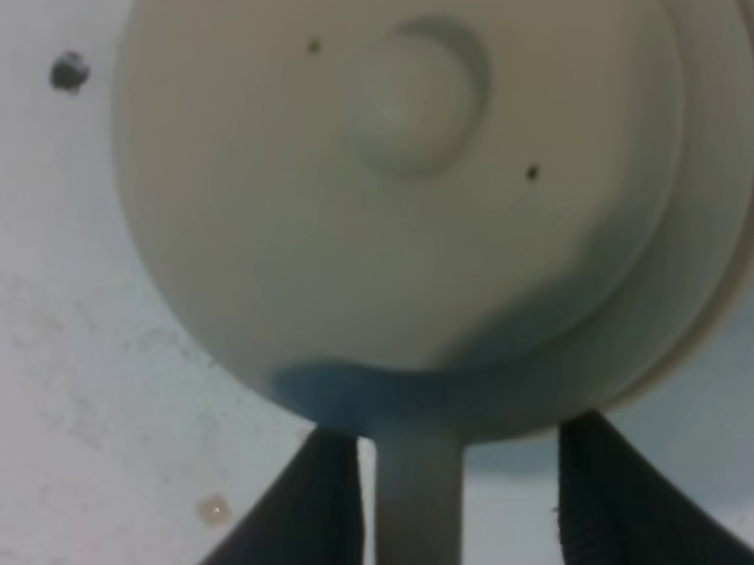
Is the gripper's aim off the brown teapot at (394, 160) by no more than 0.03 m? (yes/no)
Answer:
no
